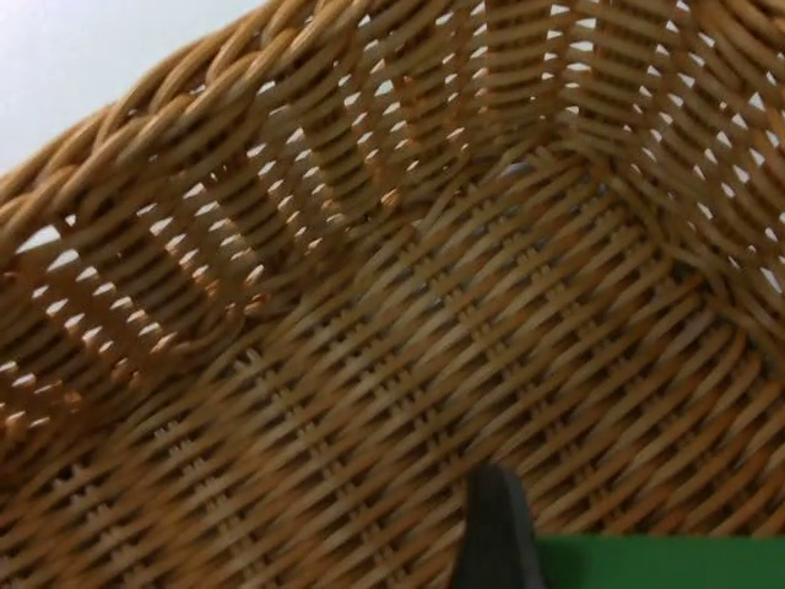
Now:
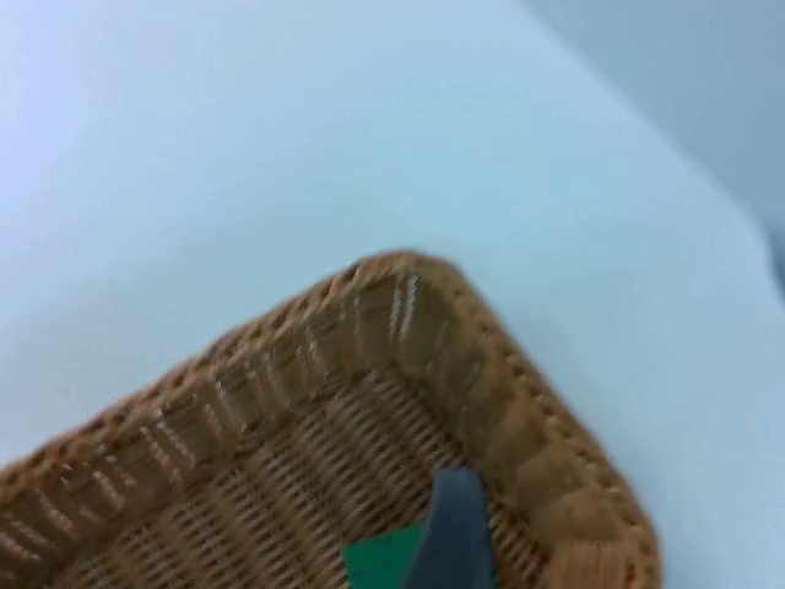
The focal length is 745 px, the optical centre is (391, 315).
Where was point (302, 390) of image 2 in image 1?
[368, 192]
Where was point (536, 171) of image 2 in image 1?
out of view
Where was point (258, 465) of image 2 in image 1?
[292, 342]
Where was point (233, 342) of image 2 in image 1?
[197, 63]
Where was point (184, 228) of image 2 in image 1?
out of view
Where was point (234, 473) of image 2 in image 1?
[248, 357]
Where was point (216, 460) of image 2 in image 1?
[206, 332]
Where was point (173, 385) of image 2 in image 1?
[68, 164]
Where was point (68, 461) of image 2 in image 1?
out of view
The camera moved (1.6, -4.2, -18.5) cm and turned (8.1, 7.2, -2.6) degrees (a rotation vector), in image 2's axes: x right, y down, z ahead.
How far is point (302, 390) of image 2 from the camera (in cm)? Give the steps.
Match in image 1: (368, 192)
Lens distortion: small
Without the rotation = (368, 192) rotated by (-8.1, -7.2, 2.6) degrees = (277, 295)
Shift in y = 295 − 390 = -95 px
Pixels from centre = 295 − 315 = -20 px
Depth = (focal length × move down − pixels from centre × move ahead) / shift = (745 × (-4.2) − (-20) × (-18.5)) / (-95) = (-3129 − 370) / (-95) = -3499 / (-95) = 36.8 cm
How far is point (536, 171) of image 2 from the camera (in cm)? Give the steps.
Match in image 1: out of view, so can't triangulate
Estimated depth ≈ 45.4 cm
